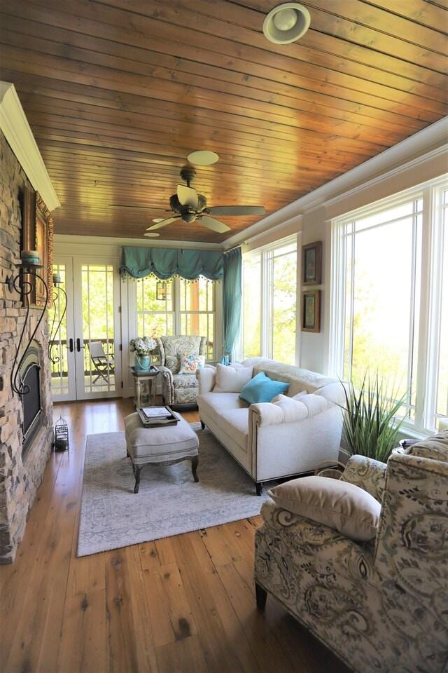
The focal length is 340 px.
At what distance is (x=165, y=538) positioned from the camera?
7.30 ft

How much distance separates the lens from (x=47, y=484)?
2.93 metres

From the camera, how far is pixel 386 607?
1.10 metres

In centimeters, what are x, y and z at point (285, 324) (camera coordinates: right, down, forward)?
(80, -15, 446)

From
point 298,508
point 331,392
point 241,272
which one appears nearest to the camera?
point 298,508

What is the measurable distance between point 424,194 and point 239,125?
4.70 feet

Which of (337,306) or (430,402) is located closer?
(430,402)

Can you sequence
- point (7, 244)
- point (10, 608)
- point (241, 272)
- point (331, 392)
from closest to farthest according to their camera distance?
point (10, 608)
point (7, 244)
point (331, 392)
point (241, 272)

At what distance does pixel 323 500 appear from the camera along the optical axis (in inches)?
53.3

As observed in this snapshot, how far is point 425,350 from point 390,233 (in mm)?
1045

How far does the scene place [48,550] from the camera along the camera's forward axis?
2107mm

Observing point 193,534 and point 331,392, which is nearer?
point 193,534

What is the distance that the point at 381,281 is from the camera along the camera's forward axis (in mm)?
3004

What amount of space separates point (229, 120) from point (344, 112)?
2.41ft

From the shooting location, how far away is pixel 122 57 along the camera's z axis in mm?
1690

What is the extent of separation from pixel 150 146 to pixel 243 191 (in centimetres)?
130

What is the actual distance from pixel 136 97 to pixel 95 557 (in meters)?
2.72

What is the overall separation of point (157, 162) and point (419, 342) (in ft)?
8.28

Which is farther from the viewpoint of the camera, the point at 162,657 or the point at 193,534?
the point at 193,534

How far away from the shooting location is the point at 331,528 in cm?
134

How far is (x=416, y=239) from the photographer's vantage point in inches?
104

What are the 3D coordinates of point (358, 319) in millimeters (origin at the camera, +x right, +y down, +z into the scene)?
(1272, -163, 3266)

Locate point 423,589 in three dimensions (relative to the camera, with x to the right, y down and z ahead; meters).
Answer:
(0.58, 0.73, 1.00)
